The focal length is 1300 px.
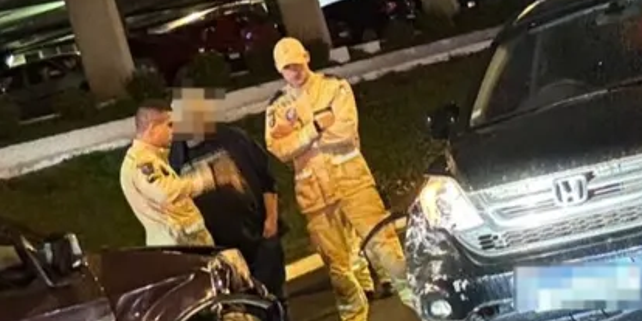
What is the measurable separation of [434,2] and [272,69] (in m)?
8.50

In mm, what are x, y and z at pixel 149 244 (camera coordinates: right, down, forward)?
(-876, 429, 6687)

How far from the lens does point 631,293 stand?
4.63 m

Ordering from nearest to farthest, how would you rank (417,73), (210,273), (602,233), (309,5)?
1. (602,233)
2. (210,273)
3. (417,73)
4. (309,5)

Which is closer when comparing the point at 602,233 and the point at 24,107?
the point at 602,233

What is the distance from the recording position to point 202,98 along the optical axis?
7034 mm

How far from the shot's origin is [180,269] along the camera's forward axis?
5458 mm

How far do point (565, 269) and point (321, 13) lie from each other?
63.7 feet

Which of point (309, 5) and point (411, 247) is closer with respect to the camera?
point (411, 247)

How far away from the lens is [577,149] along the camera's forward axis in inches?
193

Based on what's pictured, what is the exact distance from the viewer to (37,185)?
1311cm

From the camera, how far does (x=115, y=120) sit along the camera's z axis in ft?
50.7

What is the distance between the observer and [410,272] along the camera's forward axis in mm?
5177

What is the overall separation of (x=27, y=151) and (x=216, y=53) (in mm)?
6397

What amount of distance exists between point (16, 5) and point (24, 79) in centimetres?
460

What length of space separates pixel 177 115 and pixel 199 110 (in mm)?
180

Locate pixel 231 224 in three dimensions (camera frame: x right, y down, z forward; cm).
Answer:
(-48, 34, 705)

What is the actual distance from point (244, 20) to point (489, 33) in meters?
4.10

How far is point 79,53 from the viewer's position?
68.3ft

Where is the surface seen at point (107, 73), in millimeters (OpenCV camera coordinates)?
(-3179, -1293, 19599)

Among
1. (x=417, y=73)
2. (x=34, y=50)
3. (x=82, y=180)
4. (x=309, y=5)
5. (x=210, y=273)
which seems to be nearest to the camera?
(x=210, y=273)

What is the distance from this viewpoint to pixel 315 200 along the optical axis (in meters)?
7.04

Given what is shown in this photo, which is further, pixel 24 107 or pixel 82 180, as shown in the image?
pixel 24 107
